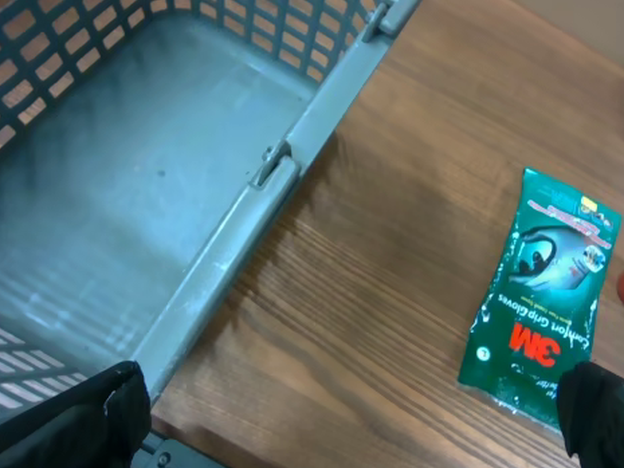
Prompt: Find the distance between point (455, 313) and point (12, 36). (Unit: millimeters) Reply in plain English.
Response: The real-world distance between point (455, 313) and point (12, 36) is approximately 481 millimeters.

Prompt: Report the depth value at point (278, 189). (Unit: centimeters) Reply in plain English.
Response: Point (278, 189) appears at a camera distance of 17.2 centimeters.

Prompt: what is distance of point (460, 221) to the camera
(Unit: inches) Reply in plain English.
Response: The z-distance from the camera to point (460, 221) is 19.6 inches.

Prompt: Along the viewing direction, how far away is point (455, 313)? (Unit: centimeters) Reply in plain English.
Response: Along the camera's viewing axis, point (455, 313) is 45.9 centimeters out.

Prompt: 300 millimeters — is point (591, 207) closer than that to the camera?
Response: nope

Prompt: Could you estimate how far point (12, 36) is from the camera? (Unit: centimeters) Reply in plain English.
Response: The distance between the lens and point (12, 36) is 39.0 centimeters.

